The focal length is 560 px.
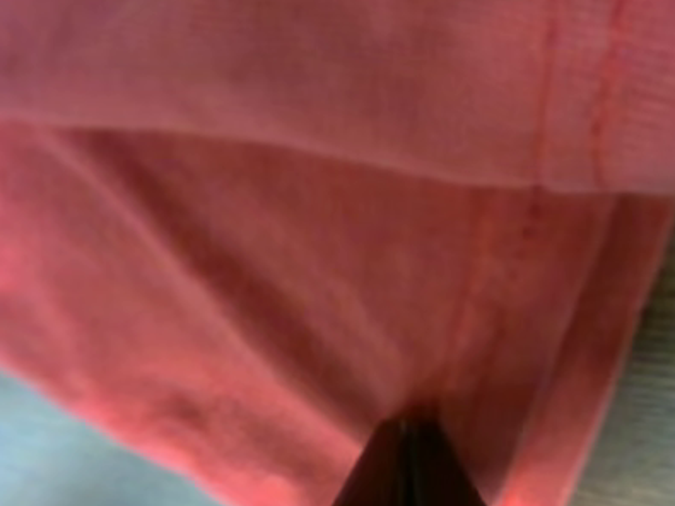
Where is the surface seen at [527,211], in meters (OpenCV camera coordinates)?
(0.025, -0.006, 0.071)

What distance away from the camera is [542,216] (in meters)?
0.070

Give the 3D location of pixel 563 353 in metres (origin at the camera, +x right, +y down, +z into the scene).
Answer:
(0.033, 0.014, 0.077)

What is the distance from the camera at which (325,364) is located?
3.80 inches

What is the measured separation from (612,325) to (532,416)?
2.1cm

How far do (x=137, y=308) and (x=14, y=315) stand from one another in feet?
0.150

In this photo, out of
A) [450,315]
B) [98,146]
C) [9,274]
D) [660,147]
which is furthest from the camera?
[9,274]

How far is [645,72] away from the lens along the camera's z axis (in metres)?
0.057

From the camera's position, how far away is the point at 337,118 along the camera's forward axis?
0.076 meters

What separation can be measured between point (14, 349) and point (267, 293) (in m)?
0.091

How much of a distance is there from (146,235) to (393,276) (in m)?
0.049

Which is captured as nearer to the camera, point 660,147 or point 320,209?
point 660,147

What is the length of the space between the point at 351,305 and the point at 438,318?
15mm

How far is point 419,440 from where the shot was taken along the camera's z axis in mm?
83

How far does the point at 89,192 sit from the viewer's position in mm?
110

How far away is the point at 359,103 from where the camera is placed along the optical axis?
0.073m

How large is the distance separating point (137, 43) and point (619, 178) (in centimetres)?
7.3

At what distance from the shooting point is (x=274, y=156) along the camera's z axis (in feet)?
0.283

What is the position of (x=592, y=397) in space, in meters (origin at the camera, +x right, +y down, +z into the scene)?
(0.037, 0.021, 0.077)

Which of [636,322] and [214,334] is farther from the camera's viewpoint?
[214,334]

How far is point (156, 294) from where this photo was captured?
11.3 centimetres

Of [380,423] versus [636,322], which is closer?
[636,322]

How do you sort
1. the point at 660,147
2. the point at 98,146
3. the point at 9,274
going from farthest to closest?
the point at 9,274, the point at 98,146, the point at 660,147
